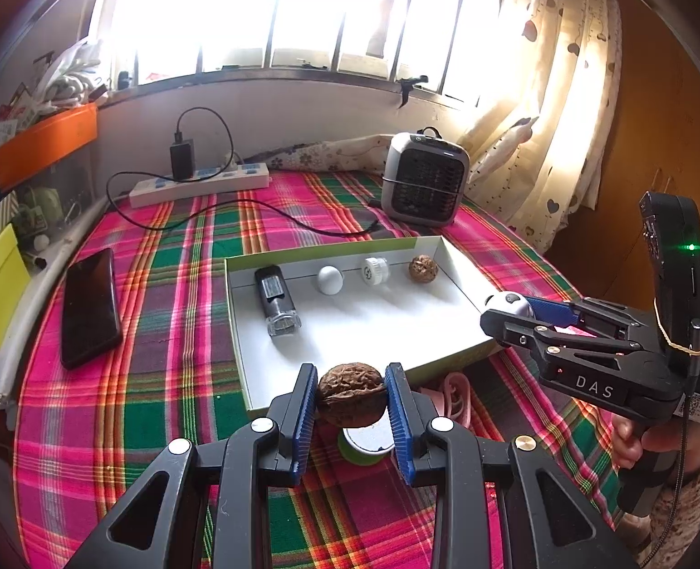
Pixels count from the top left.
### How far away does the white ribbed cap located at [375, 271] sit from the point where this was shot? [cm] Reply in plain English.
The white ribbed cap located at [375, 271] lies at roughly 26.1 cm from the camera.

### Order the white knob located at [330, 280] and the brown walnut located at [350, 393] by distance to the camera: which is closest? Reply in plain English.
When the white knob located at [330, 280] and the brown walnut located at [350, 393] are compared by distance to the camera, the closer is the brown walnut.

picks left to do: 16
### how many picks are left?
There are 16 picks left to do.

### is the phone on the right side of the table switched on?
The phone is actually on the left side of the table, and its screen looks dark.

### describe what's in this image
A gripper holds a walnut in front of a shallow box of small items on a plaid-covered table, with a second hand-held gripper at the right and a bright window behind.

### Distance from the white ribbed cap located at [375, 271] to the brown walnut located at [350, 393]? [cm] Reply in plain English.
Taking depth into account, the brown walnut located at [350, 393] and the white ribbed cap located at [375, 271] are 17.0 cm apart.

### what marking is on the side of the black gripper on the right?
It has the letters DAS printed on it in a light color.

